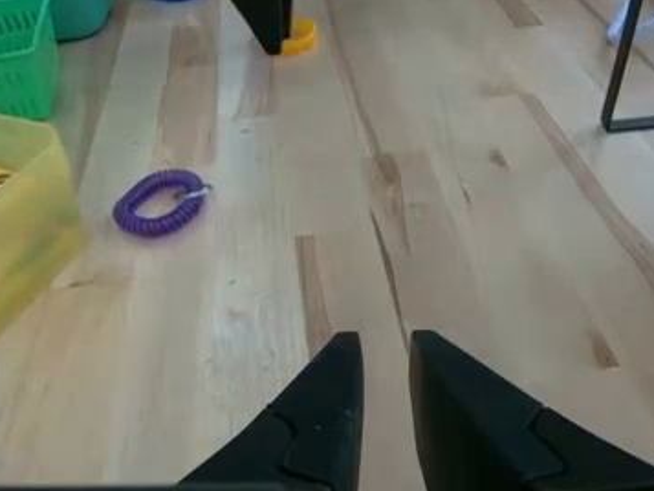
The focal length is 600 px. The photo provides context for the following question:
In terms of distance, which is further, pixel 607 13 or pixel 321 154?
pixel 607 13

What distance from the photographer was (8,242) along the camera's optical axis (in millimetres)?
288

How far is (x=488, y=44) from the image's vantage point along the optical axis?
1.533 ft

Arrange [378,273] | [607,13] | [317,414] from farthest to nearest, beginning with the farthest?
[607,13] > [378,273] > [317,414]

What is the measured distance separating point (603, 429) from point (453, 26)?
36.5 centimetres

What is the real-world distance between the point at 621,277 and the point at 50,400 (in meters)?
0.272

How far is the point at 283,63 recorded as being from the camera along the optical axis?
0.476 metres

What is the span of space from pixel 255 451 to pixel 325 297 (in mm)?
230

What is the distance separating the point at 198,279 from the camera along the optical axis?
31.1 cm

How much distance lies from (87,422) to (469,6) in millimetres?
449

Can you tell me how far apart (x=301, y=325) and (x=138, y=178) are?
0.167 m

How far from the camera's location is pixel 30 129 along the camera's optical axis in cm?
31.5

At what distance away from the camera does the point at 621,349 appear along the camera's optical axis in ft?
0.838

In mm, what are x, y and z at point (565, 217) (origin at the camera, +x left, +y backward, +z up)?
(-128, -318, 15)

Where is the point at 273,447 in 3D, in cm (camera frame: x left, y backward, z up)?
(0.6, -6.4, -2.2)

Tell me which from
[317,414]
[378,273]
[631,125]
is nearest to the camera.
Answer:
[317,414]

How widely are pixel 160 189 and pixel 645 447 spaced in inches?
11.37

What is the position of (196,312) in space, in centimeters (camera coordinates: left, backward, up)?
(6.4, -29.5, -3.3)

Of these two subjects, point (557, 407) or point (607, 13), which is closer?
point (557, 407)

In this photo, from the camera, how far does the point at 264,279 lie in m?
0.307

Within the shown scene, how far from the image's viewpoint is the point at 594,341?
260 millimetres

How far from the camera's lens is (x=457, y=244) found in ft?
1.021

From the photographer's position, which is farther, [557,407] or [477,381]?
[557,407]
